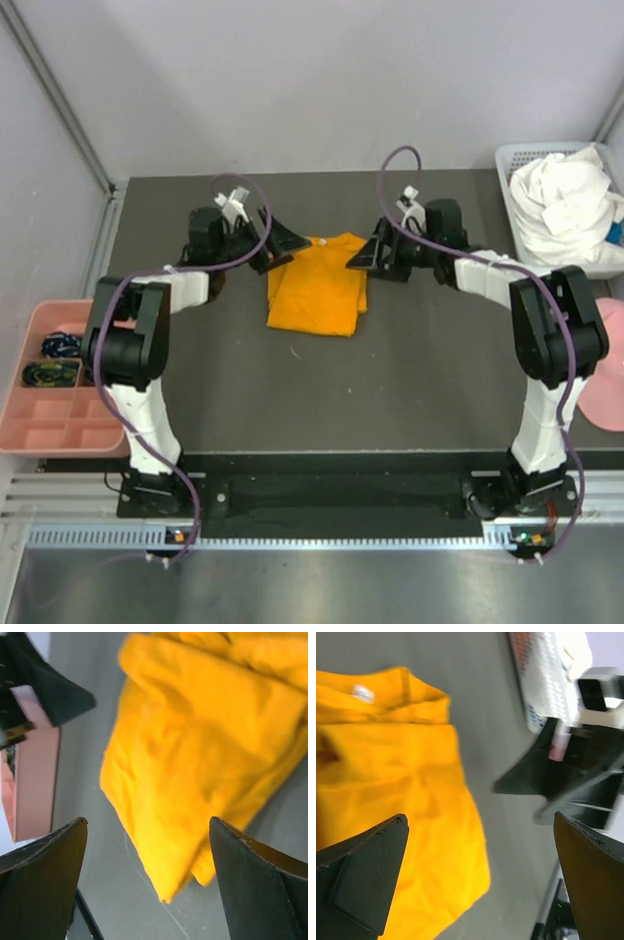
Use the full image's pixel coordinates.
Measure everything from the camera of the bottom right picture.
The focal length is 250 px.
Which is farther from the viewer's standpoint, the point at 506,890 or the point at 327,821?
the point at 506,890

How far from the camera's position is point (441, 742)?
10.76 inches

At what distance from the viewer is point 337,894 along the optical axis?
0.256 ft

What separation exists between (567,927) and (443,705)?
0.58 meters

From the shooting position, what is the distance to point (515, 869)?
46.0 centimetres

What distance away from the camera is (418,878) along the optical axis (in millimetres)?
222

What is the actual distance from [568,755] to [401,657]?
22.3cm

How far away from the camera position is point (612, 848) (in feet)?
0.29

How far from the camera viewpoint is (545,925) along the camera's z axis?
1.792ft

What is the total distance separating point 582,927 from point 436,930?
164 millimetres

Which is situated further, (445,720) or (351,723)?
(445,720)

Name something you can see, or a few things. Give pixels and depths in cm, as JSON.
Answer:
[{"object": "white basket", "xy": [542, 676], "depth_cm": 51.9}, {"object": "orange t-shirt", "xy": [385, 779], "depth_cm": 19.5}]

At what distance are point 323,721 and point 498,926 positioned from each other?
0.37 metres

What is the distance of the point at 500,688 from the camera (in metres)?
0.48

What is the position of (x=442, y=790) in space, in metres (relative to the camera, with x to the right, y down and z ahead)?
(-0.028, 0.005, 0.259)

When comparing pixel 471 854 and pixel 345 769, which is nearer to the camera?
pixel 345 769

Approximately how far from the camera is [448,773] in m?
0.28

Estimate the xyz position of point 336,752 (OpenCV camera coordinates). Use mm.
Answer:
(-89, -23, 169)
